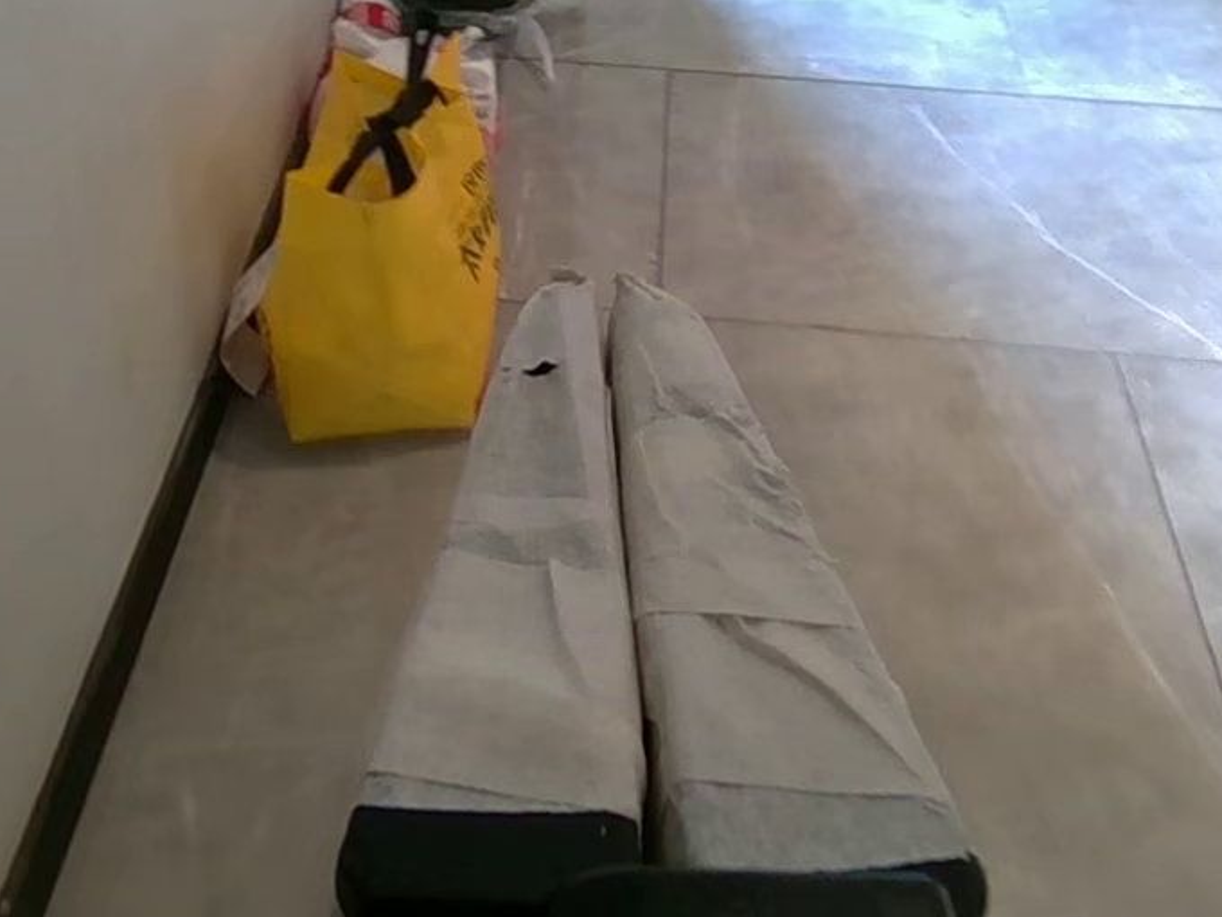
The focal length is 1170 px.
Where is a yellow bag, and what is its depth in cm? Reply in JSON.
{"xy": [381, 295], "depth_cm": 85.1}
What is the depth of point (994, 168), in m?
1.253
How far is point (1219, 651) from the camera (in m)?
0.855
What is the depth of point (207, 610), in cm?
88.1
